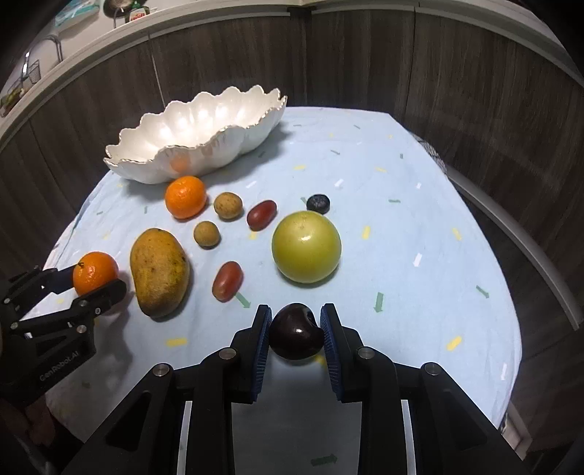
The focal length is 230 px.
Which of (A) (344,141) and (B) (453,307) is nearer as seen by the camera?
(B) (453,307)

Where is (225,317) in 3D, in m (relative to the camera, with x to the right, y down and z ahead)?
(-0.047, 0.044, 0.144)

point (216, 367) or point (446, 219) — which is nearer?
point (216, 367)

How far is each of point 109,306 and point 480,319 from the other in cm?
27.8

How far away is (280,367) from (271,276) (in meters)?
0.066

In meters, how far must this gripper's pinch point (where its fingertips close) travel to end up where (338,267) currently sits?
0.054

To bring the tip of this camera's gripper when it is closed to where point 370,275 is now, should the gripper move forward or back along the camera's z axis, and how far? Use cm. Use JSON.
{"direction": "forward", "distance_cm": 2.9}

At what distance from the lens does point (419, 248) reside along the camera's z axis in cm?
16.8

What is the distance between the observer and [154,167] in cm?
19.4

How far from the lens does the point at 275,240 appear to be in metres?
0.144

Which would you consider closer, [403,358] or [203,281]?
[403,358]

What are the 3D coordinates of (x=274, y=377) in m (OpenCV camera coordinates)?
(-0.012, 0.074, 0.117)

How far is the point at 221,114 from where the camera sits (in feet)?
1.152

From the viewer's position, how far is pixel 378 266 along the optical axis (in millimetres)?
162

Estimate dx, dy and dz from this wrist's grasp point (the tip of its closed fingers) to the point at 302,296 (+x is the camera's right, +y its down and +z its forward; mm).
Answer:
(4, -6, 23)

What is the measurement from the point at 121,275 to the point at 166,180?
12.9 cm

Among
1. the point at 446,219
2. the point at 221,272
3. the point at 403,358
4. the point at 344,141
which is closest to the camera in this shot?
the point at 403,358

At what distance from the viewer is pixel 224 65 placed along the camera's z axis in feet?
1.402

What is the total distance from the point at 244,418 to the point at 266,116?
0.270 metres

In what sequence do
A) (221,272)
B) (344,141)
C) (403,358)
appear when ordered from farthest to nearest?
(344,141)
(221,272)
(403,358)

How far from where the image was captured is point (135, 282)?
134mm

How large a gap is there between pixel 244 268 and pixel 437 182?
0.781ft

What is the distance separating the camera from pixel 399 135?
0.303m

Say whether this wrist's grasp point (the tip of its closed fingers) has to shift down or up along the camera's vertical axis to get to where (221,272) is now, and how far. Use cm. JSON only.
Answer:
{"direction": "up", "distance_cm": 2.2}

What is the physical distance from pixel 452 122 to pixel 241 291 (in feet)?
1.457

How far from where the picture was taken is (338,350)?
3.03 inches

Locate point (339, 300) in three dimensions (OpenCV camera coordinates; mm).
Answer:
(30, 32, 148)
